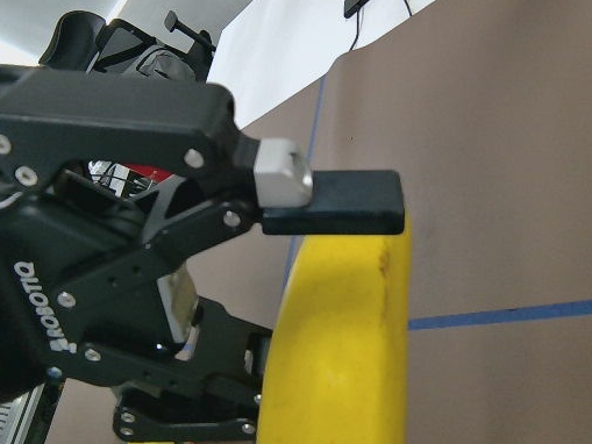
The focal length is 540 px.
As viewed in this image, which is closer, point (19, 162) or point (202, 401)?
point (19, 162)

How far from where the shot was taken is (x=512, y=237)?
437 millimetres

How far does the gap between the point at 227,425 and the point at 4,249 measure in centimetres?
11.2

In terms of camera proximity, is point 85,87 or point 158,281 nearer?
point 85,87

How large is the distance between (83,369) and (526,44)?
475mm

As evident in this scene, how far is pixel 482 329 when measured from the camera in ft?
1.403

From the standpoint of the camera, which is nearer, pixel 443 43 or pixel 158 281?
pixel 158 281

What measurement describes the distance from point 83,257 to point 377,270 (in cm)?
9.6

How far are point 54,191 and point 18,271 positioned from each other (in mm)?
35

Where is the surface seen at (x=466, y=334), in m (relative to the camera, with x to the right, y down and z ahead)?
(0.136, 0.089, 0.436)

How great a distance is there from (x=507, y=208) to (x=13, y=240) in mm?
386

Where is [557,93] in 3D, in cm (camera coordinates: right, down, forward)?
(22.0, -10.8, 45.3)

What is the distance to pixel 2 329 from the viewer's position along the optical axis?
19.0 centimetres

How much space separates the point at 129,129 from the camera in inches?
5.61

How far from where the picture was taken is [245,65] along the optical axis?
55.62 inches

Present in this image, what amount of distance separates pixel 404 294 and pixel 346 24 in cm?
96.3

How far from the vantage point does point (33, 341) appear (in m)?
0.200

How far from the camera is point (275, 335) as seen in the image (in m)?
0.165

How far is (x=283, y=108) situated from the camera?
868mm

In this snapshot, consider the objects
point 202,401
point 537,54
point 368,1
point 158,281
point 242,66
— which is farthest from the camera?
point 242,66

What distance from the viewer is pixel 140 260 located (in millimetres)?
170

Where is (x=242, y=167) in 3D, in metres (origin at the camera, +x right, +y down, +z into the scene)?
(-0.015, -0.015, 0.150)

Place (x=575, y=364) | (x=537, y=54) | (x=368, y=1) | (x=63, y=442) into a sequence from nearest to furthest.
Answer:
1. (x=575, y=364)
2. (x=537, y=54)
3. (x=368, y=1)
4. (x=63, y=442)
